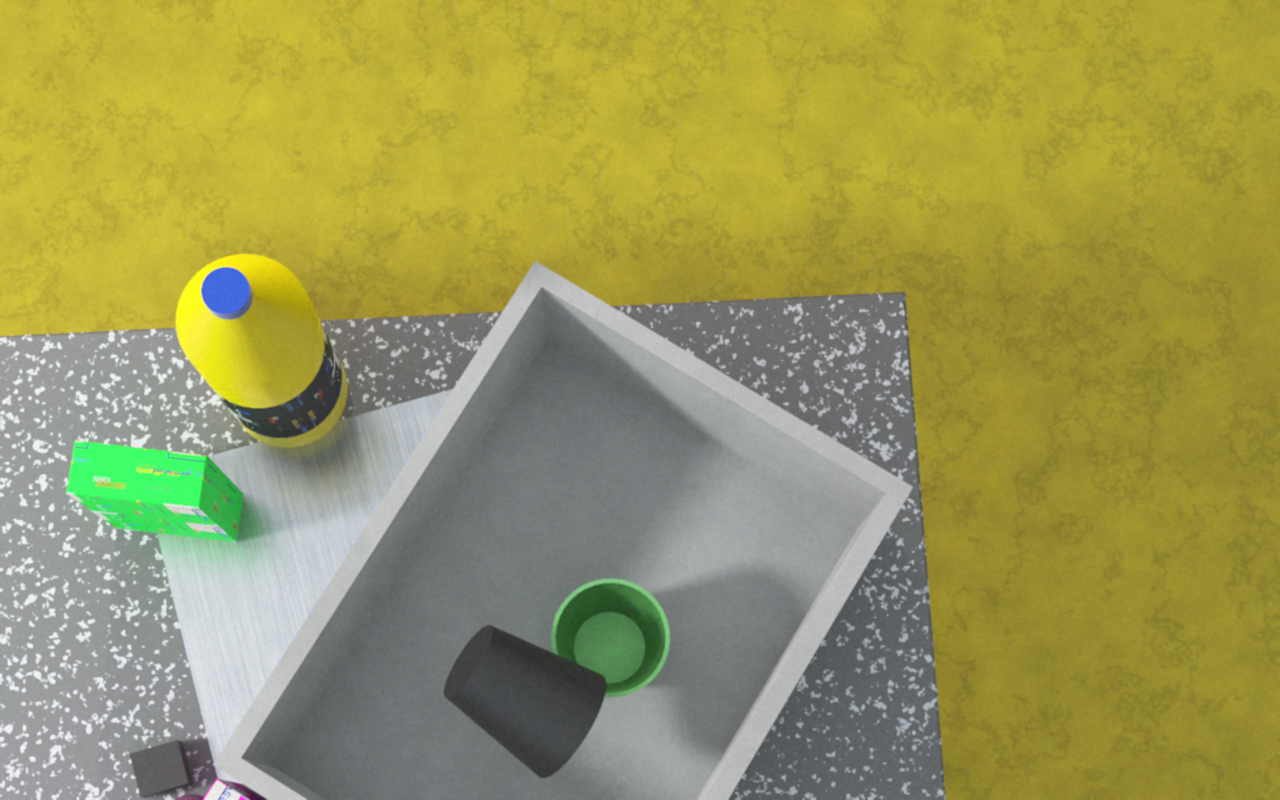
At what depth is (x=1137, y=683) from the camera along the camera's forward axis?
2.491 m

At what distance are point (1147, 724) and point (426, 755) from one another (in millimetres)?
1071

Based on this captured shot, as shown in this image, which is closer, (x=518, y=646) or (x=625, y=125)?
(x=518, y=646)

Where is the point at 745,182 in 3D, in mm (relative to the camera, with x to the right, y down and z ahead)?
(119, -244, 2591)

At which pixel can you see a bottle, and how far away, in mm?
(262, 349), 1475 mm

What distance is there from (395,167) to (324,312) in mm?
183

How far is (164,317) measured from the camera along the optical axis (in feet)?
8.352

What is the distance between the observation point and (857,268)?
8.446 ft

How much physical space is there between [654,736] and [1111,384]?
104.3 centimetres

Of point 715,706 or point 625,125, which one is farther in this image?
point 625,125

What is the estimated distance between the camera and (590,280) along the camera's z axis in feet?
8.415

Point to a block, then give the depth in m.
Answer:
(161, 769), 1.655 m

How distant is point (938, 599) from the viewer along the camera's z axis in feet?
8.216

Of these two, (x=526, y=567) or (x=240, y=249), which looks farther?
(x=240, y=249)

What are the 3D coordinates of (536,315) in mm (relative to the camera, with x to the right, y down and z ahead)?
(-73, -60, 1629)

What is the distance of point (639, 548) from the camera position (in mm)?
1712

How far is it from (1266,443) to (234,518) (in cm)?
130.9

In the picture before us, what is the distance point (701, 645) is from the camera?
169.9cm

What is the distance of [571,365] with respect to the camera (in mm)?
1738
